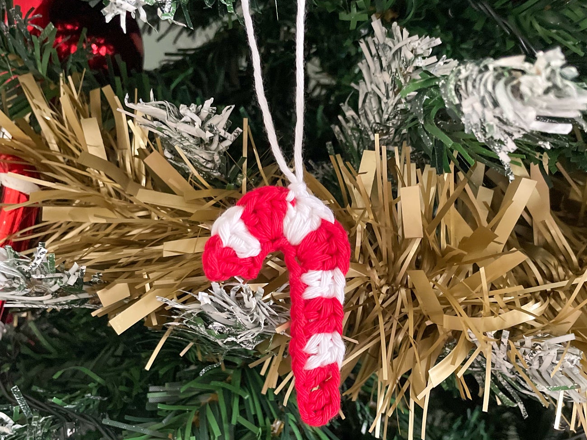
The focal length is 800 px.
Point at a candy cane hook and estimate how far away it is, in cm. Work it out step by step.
Position in the image: (307, 280)
Edge pixels: (260, 188), (337, 413)
Size in the image = √((337 − 260)² + (413 − 188)²) = 238 px
True size ≈ 6.9 cm
Depth = focal length × true size / size in the image = 800 × 6.9 / 238 = 23.2 cm
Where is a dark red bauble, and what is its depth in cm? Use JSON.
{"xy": [78, 20], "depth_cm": 32.1}
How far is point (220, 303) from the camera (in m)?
0.251
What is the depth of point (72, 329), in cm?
34.4
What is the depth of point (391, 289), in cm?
26.9
